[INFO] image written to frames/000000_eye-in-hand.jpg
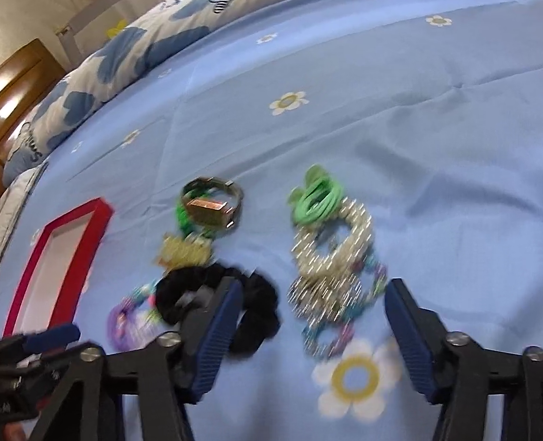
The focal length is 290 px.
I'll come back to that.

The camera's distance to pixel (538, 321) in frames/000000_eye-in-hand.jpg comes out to 4 inches.
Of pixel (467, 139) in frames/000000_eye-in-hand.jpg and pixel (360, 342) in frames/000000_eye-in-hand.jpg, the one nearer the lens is pixel (360, 342) in frames/000000_eye-in-hand.jpg.
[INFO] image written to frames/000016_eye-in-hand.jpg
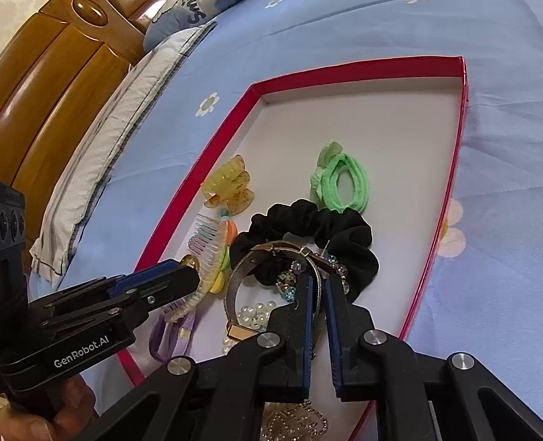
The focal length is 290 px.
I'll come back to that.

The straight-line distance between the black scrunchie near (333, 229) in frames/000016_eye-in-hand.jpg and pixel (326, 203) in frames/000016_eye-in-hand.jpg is 1 inch.
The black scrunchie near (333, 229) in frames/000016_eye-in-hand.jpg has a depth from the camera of 6 inches.
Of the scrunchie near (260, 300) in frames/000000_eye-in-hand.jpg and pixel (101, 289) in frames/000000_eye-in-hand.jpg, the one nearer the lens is the scrunchie near (260, 300) in frames/000000_eye-in-hand.jpg.
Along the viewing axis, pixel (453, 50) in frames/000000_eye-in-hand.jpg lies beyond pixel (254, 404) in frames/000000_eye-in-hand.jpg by 5 inches.
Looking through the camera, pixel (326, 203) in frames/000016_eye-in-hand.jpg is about 6 inches away.
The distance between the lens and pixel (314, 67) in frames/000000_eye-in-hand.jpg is 14 inches.
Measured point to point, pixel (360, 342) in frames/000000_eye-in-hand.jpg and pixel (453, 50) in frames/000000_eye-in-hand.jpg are 14 inches apart.
